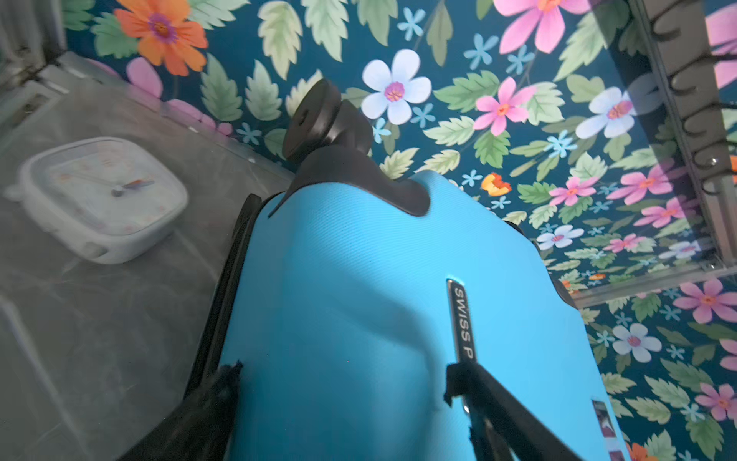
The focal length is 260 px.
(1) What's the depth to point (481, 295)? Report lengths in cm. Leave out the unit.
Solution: 15.4
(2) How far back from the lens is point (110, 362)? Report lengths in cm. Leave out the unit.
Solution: 20.2
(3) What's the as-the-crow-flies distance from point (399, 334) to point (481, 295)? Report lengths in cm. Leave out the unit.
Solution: 8.1
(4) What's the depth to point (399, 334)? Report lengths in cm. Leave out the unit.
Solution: 9.8
